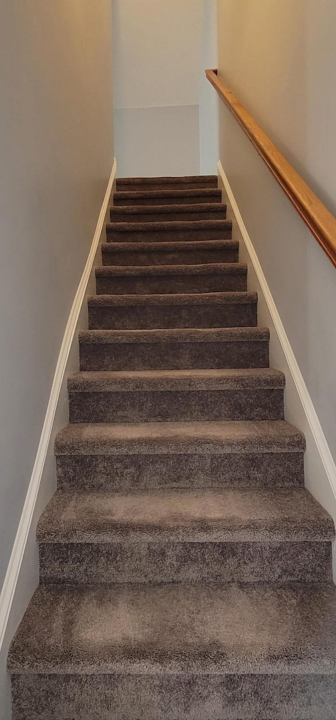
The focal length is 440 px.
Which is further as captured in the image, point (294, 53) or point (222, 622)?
point (294, 53)

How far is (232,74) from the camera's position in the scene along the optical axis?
2.60m

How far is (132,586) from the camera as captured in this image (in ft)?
4.10

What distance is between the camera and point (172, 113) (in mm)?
5294

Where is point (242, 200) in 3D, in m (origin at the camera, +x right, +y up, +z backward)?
(0.43, 0.91, -2.49)

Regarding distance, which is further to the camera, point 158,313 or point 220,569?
point 158,313

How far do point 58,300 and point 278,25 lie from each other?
54.7 inches

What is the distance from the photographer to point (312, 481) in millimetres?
1439

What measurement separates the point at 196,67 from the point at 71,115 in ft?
12.2

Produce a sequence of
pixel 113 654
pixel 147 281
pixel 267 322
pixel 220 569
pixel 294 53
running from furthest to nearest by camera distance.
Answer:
pixel 147 281 → pixel 267 322 → pixel 294 53 → pixel 220 569 → pixel 113 654

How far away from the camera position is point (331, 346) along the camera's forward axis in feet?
4.27

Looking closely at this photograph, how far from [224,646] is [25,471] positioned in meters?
0.65

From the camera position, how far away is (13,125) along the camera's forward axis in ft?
3.70

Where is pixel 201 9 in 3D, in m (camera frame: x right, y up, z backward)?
(0.32, 3.38, -4.09)

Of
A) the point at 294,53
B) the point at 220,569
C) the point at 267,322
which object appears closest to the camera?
the point at 220,569

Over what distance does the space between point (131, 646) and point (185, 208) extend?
252 cm

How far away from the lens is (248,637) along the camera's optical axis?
3.49 ft

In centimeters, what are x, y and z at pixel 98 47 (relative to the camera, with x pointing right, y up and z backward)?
(-43, 192, -259)

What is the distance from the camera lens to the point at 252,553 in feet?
4.15

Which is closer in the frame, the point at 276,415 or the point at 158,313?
the point at 276,415

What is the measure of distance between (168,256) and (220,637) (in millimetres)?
1906

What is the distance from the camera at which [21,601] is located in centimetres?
112

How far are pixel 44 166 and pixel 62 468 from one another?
3.34 feet
